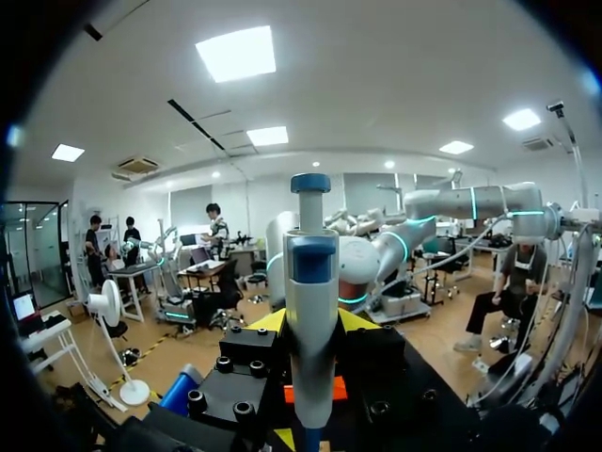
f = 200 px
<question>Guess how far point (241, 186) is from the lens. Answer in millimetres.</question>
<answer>About 5126 mm.</answer>
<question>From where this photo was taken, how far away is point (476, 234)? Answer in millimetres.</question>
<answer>About 4106 mm.</answer>
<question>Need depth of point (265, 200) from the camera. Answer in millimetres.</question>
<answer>About 5149 mm.</answer>
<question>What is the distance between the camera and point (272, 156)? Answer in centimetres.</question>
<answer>About 359.9 cm.</answer>
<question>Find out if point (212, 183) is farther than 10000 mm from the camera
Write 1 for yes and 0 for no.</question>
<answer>0</answer>
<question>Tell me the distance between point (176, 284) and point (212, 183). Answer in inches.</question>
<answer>About 136.2 in.</answer>
